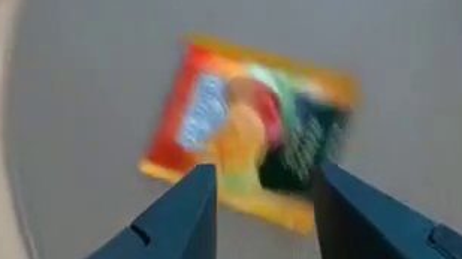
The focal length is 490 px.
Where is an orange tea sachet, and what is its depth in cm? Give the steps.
Location: (253, 132)
Edges: (167, 100), (332, 157)
Span in the image = sqrt((332 - 167)^2 + (157 - 100)^2) = 175 px
Physical span ≈ 7.4 cm
Distance = focal length * physical span / span in the image = 490 * 7.4 / 175 = 20.7 cm
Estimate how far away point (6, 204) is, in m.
0.222
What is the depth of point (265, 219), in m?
0.197
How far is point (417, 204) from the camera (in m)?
0.189
